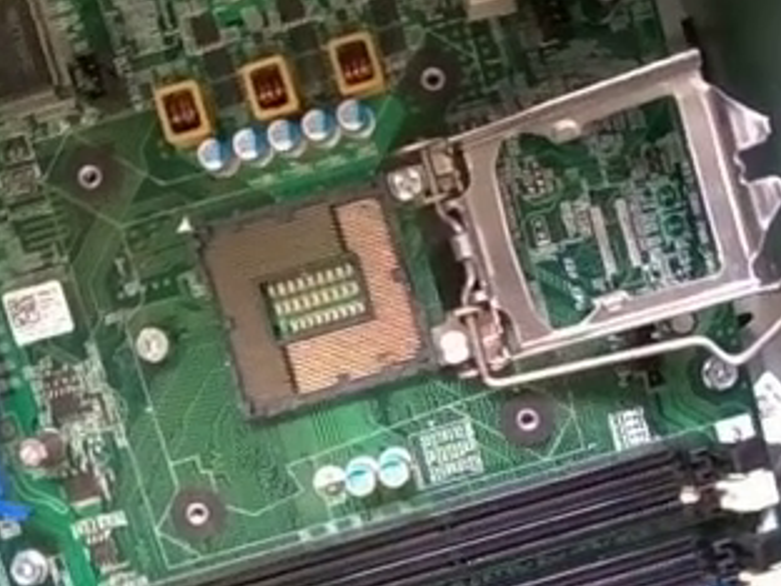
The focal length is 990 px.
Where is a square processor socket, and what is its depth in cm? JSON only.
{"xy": [311, 281], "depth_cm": 21.2}
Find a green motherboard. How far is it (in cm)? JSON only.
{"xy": [166, 36], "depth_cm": 20.6}
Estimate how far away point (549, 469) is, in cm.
21.9
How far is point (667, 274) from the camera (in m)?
0.21
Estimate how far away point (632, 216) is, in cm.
21.3
